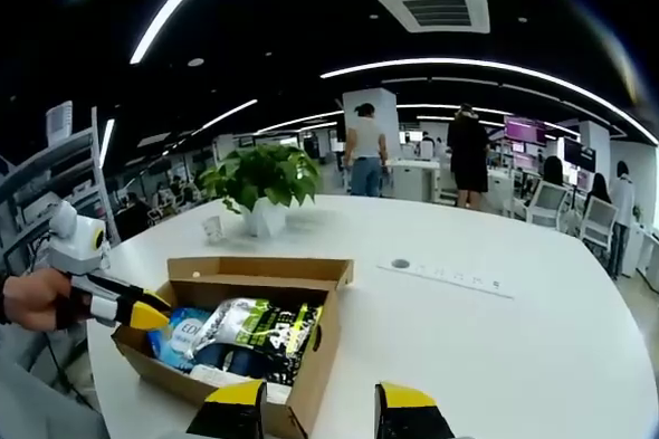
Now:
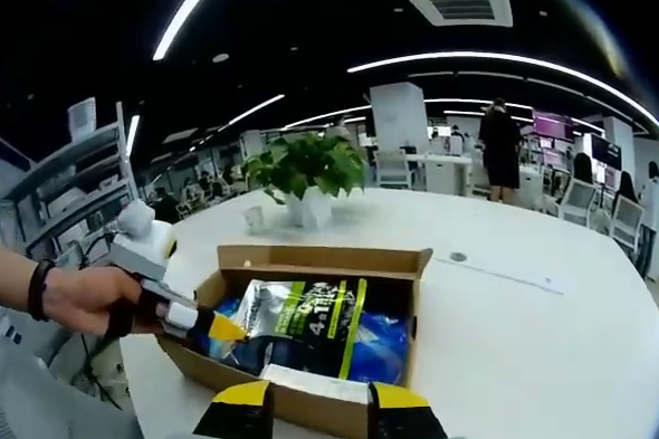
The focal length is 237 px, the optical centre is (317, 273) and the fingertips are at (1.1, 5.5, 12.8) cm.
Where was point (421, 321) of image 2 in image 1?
[350, 328]
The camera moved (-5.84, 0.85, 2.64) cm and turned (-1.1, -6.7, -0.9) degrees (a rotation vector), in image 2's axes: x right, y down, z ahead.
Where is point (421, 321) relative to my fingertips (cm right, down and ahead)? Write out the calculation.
Match in image 1: (350, 328)
Lens distortion: too large to triangulate
Estimated depth ≈ 30.7 cm
Right of the camera ≈ 14.7 cm
Down from the camera ≈ 6.7 cm
From the fingertips = (right, down, depth) − fingertips = (14.7, 6.7, 30.7) − (1.1, 5.5, 12.8) = (13.6, 1.2, 17.9) cm
If I closed now, would that point be between the fingertips? no
